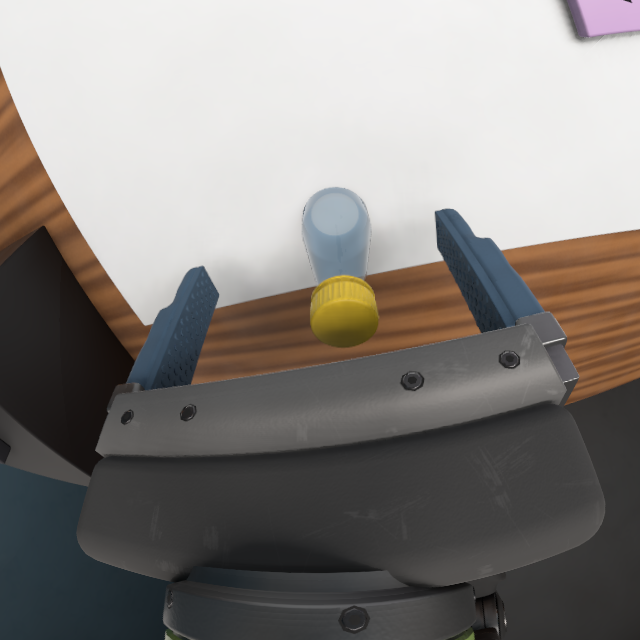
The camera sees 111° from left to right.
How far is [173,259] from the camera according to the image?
19.8 cm

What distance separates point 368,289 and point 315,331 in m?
0.024

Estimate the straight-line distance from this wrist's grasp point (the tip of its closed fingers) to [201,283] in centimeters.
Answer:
5.7

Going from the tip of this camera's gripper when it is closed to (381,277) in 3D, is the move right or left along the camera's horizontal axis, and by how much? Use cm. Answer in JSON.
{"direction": "right", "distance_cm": 4.2}

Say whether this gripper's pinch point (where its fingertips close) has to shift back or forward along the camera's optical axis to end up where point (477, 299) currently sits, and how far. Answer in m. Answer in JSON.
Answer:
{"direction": "back", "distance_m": 0.049}

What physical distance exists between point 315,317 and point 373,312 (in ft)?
0.064

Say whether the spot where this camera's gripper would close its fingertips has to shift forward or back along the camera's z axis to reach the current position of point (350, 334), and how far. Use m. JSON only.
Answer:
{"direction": "back", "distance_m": 0.035}

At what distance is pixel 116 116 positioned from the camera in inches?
5.21

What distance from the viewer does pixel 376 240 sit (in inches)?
7.52

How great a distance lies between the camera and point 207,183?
0.541 feet

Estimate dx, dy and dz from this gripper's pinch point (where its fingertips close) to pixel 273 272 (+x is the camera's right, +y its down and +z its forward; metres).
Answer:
(-0.029, 0.001, 0.055)

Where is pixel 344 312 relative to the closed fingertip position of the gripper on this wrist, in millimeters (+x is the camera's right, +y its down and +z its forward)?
(9, 28, -42)

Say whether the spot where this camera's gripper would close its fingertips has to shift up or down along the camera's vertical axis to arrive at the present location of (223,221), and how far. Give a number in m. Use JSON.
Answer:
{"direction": "up", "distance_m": 0.026}

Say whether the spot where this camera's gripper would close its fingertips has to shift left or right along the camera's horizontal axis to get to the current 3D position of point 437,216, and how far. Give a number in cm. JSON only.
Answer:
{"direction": "right", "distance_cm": 5.1}

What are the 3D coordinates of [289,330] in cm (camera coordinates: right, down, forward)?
(-2.3, 0.8, 25.0)

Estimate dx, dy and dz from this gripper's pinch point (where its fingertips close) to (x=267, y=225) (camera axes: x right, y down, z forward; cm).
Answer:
(-2.9, -2.4, 3.3)

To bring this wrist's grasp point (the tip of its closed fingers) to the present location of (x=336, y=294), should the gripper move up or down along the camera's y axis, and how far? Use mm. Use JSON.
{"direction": "down", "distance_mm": 22}

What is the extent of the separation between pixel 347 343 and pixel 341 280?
0.023 meters

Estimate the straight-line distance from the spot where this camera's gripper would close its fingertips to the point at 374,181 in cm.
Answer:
5.5

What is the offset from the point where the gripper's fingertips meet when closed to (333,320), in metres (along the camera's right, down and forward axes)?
(0.005, 0.031, -0.039)
